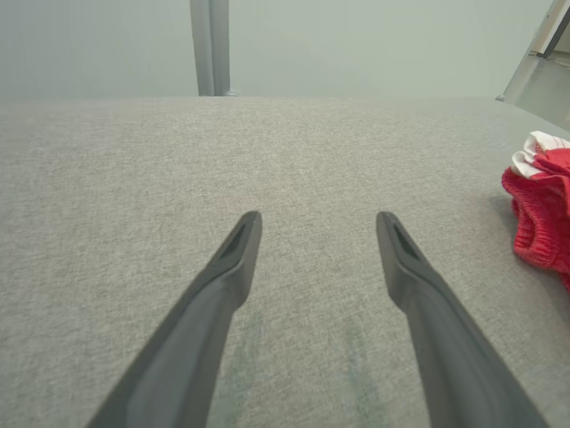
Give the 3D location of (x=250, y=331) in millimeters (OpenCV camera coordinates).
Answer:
(-15, 53, 134)

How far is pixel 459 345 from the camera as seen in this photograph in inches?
2.33

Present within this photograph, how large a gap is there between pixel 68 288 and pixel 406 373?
6.32 inches

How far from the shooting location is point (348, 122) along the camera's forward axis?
30.9 centimetres

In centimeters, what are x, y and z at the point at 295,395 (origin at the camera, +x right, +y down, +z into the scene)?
(0.4, 7.4, 11.9)

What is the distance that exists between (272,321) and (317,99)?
0.31 meters

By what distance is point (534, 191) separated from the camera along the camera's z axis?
0.19m

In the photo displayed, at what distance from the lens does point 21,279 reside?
142 mm

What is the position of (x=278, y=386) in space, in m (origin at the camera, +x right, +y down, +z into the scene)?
(-0.003, 0.071, 0.121)

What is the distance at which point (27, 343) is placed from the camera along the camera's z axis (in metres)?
0.12

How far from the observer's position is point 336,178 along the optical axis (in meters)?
0.22

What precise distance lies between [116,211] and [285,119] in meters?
0.18

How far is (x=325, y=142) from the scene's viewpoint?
0.27 meters

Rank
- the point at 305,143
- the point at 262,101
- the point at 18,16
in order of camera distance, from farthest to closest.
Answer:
the point at 18,16, the point at 262,101, the point at 305,143

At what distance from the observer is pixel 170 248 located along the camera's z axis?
0.530ft

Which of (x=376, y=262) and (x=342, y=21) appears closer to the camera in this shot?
(x=376, y=262)

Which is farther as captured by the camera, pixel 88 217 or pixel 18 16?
pixel 18 16

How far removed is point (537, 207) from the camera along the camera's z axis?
0.18 meters

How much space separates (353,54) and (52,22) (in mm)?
595

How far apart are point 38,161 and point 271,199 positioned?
16.4 centimetres

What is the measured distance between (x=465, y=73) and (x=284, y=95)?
0.61 metres

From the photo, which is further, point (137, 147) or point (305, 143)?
point (305, 143)

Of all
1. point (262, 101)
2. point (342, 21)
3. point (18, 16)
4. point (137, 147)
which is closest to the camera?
point (137, 147)
